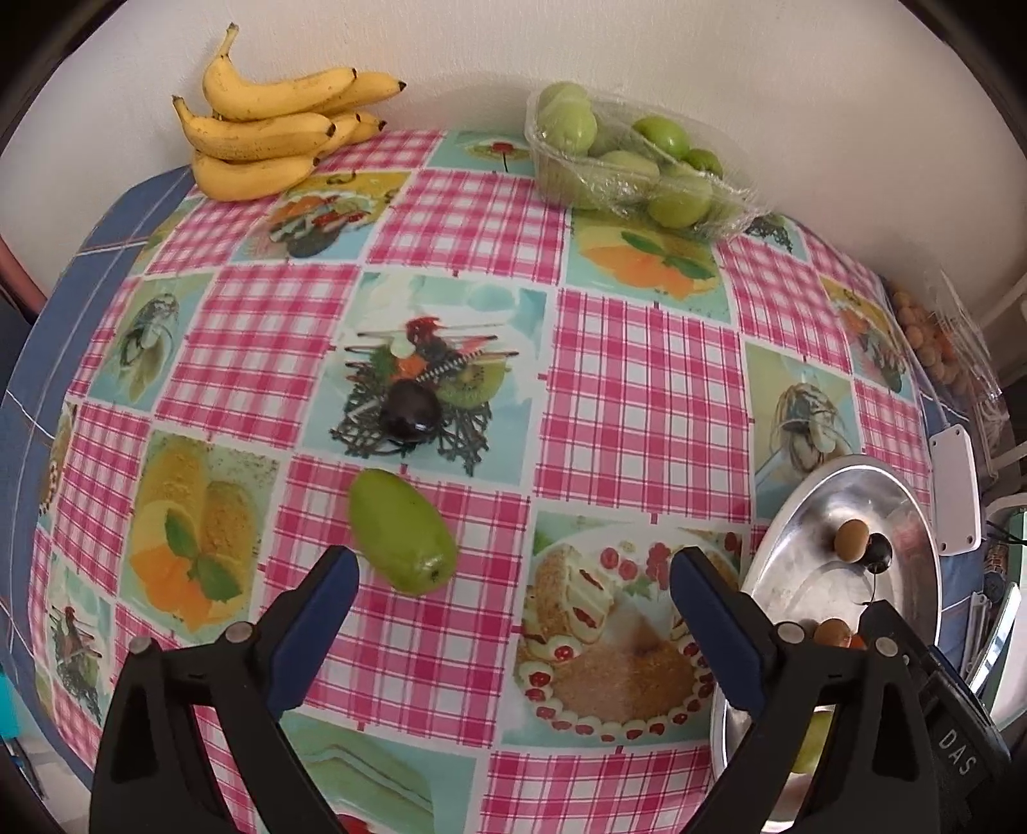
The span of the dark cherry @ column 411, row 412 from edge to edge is 2.8 centimeters.
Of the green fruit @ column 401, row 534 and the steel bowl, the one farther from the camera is the steel bowl.
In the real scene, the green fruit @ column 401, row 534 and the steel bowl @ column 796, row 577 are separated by 21.4 centimeters, point to point.
